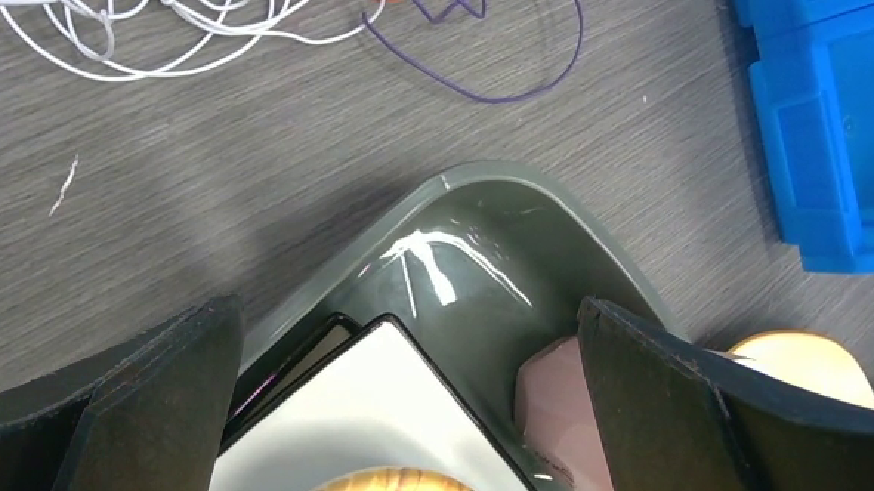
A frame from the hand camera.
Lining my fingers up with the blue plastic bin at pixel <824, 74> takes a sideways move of 24 centimetres right.
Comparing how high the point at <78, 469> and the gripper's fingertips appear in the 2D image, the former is lower.
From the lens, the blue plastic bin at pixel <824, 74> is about 33 centimetres away.
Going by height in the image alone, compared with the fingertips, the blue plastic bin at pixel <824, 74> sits higher.
